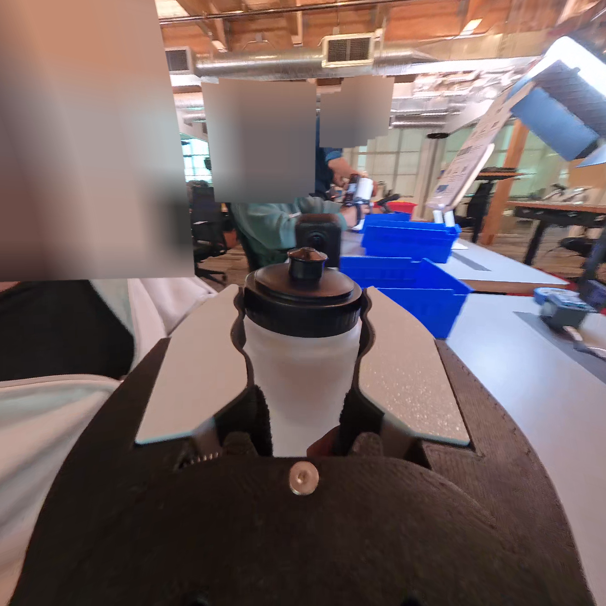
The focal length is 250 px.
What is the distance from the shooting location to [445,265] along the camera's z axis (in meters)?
0.798

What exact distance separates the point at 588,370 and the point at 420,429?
533 mm

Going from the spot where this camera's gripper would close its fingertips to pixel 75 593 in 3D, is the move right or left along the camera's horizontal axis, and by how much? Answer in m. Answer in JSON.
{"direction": "left", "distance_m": 0.031}

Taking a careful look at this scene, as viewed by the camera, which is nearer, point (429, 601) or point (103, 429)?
point (429, 601)

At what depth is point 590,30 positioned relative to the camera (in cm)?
333.5

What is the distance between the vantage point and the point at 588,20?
129.22 inches

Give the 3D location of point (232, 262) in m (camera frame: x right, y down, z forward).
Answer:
(-0.987, -0.570, 3.572)

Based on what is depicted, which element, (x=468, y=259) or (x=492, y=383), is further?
(x=468, y=259)

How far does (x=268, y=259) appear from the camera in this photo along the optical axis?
1.096m

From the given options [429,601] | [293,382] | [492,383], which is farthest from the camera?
[492,383]

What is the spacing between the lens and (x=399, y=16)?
12.241ft

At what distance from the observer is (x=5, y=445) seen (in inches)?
6.49

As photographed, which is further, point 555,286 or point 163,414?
point 555,286

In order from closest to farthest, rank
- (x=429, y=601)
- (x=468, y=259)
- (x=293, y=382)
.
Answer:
(x=429, y=601) → (x=293, y=382) → (x=468, y=259)

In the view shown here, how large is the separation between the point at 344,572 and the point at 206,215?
9.577 feet

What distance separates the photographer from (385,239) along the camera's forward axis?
857mm

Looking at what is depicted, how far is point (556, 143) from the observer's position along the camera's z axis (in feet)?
2.420

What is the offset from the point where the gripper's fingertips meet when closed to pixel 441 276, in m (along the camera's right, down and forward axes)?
(0.285, -0.046, 0.375)

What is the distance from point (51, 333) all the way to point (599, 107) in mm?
998

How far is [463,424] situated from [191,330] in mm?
89

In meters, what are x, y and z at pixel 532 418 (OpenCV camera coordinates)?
(0.281, 0.141, 0.311)

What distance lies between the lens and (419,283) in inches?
24.30

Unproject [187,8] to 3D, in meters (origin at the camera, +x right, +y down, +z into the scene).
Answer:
(-1.482, -3.757, 3.249)

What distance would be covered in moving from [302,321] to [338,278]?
0.115 ft

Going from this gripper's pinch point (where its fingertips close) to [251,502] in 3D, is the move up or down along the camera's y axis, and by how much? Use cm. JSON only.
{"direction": "down", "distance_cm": 4.5}

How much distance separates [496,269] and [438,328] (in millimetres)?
479

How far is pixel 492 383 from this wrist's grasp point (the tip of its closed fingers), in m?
0.376
